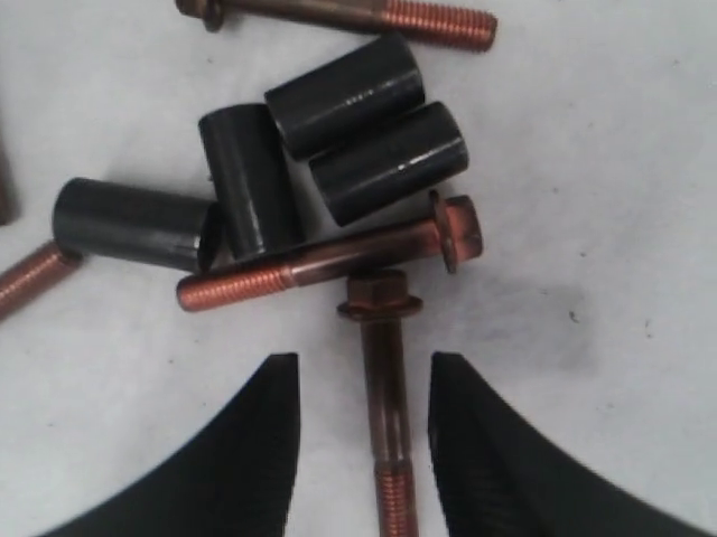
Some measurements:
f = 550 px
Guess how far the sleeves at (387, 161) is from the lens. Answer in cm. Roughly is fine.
13cm.
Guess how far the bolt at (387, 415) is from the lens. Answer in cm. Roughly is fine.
13cm.
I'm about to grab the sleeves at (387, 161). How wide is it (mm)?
15mm.
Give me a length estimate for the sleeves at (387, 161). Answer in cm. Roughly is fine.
3cm.
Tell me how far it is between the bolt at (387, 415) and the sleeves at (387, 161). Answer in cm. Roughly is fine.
6cm.
